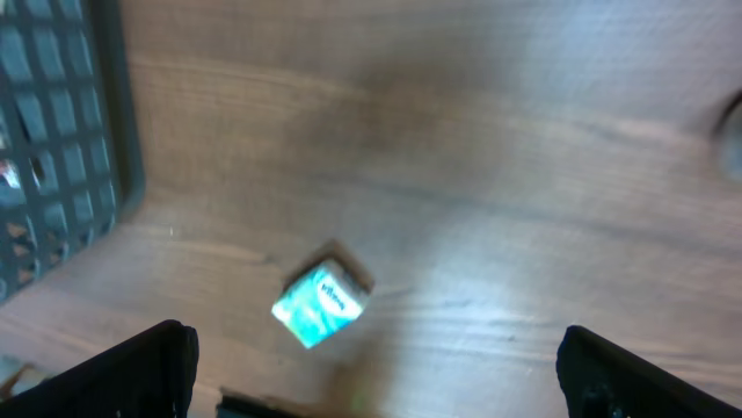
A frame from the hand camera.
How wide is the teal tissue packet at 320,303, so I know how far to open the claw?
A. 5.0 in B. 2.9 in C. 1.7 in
B
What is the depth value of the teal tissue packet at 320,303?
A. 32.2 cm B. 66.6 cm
A
